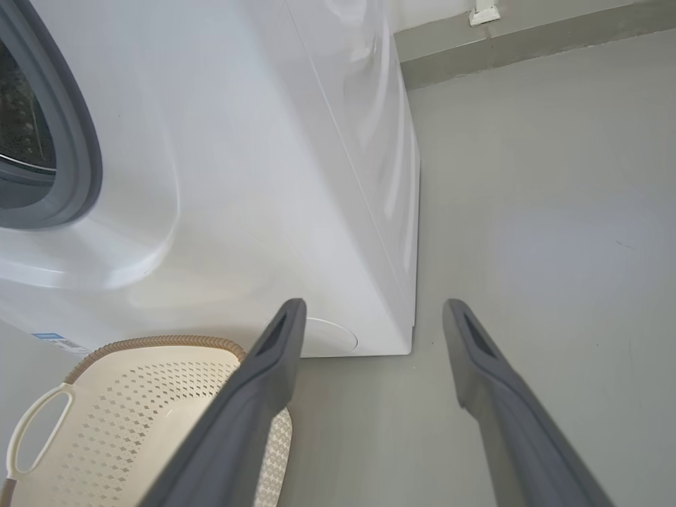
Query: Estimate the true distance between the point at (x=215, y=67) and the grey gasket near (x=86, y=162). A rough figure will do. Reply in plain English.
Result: Estimated: 159 mm.
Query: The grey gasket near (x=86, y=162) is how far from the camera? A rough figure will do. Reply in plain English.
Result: Estimated at 265 mm.
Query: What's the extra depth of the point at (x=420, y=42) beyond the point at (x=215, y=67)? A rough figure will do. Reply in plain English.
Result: Around 657 mm deeper.
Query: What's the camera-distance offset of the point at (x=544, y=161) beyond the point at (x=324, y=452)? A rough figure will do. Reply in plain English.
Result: Approximately 134 mm.
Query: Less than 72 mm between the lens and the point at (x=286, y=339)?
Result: nope
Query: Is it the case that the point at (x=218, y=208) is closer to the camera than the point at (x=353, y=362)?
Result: yep
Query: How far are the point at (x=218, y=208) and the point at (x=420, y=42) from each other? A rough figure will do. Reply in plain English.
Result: About 805 mm, straight-line.
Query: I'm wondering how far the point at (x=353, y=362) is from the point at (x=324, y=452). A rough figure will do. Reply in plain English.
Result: Best guess: 109 mm.
